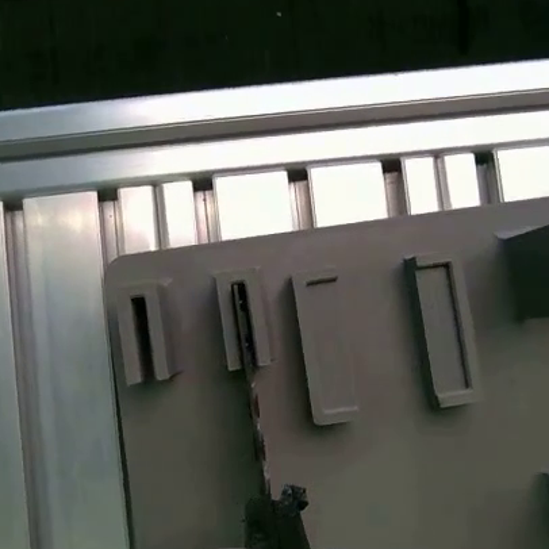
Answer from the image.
Estimate the grey holder block @ (x=437, y=281)'s real width, not how big it looks in the image.
1: 0.8 inches
2: 1.3 inches
1
Need the grey holder block @ (x=437, y=281)'s length.
1: 2.2 inches
2: 1.1 inches
3: 8.7 inches
4: 4.4 inches
1
